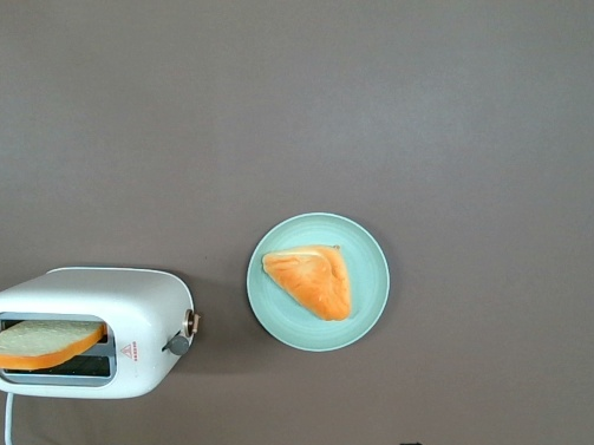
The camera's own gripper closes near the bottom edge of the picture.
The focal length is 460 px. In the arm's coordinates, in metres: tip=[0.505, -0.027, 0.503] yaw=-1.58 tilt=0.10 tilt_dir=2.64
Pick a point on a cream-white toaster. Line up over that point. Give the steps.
Cream-white toaster: pixel (139, 301)
Where the gripper would land: (309, 245)
Offset right in the picture ~ -0.195 m
Offset up in the picture ~ -0.045 m
Picture right, in the arm's axes = (cos(yaw), sin(yaw)) = (cos(-1.58), sin(-1.58)) = (-0.009, -1.000)
Picture up, in the arm's axes = (-sin(yaw), cos(yaw)) = (1.000, -0.009)
Move = offset right * picture right + offset up * picture up = -0.195 * (-0.009, -1.000) + (-0.045) * (1.000, -0.009) = (-0.043, 0.195) m
Target = tip + move = (0.505, -0.027) + (-0.043, 0.195) = (0.462, 0.168) m
Length of the move = sqrt((-0.043)**2 + 0.195**2) = 0.200 m
Lined up already (within 0.02 m)? 0.200 >= 0.02, so no
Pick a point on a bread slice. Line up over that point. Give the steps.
Bread slice: pixel (39, 341)
Where the gripper would land: (309, 245)
Offset right in the picture ~ -0.287 m
Offset up in the picture ~ -0.076 m
Picture right, in the arm's axes = (cos(yaw), sin(yaw)) = (cos(-1.58), sin(-1.58)) = (-0.009, -1.000)
Picture up, in the arm's axes = (-sin(yaw), cos(yaw)) = (1.000, -0.009)
Move = offset right * picture right + offset up * picture up = -0.287 * (-0.009, -1.000) + (-0.076) * (1.000, -0.009) = (-0.073, 0.288) m
Target = tip + move = (0.505, -0.027) + (-0.073, 0.288) = (0.432, 0.261) m
Length of the move = sqrt((-0.073)**2 + 0.288**2) = 0.297 m
Lined up already (within 0.02 m)? 0.297 >= 0.02, so no
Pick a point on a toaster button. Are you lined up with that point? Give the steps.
Toaster button: pixel (177, 345)
Where the gripper would land: (309, 245)
Offset right in the picture ~ -0.155 m
Offset up in the picture ~ -0.099 m
Picture right, in the arm's axes = (cos(yaw), sin(yaw)) = (cos(-1.58), sin(-1.58)) = (-0.009, -1.000)
Picture up, in the arm's axes = (-sin(yaw), cos(yaw)) = (1.000, -0.009)
Move = offset right * picture right + offset up * picture up = -0.155 * (-0.009, -1.000) + (-0.099) * (1.000, -0.009) = (-0.098, 0.156) m
Target = tip + move = (0.505, -0.027) + (-0.098, 0.156) = (0.407, 0.129) m
Length of the move = sqrt((-0.098)**2 + 0.156**2) = 0.184 m
Lined up (within 0.02 m)? 0.184 >= 0.02, so no
